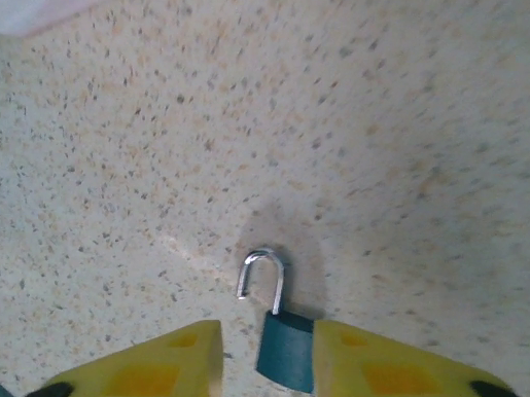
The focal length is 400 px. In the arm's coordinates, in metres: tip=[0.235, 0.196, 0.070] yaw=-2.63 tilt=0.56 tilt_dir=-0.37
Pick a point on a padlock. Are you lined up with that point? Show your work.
Padlock: at (284, 361)
Going straight down, the gripper lands at: (329, 275)
Offset right in the picture: about -0.014 m
Offset up in the picture: about -0.031 m
Picture right, in the arm's axes = (cos(yaw), sin(yaw)) = (cos(-2.63), sin(-2.63)) = (-0.872, -0.490)
Picture up, in the arm's axes = (-sin(yaw), cos(yaw)) = (0.490, -0.872)
Move = offset right * picture right + offset up * picture up = -0.014 * (-0.872, -0.490) + (-0.031) * (0.490, -0.872) = (-0.003, 0.034) m
New position = tip + move = (0.235, 0.196) + (-0.003, 0.034) = (0.232, 0.230) m
Distance to move = sqrt((-0.003)^2 + 0.034^2) = 0.034 m
Lined up (within 0.02 m)? 0.034 >= 0.02, so no
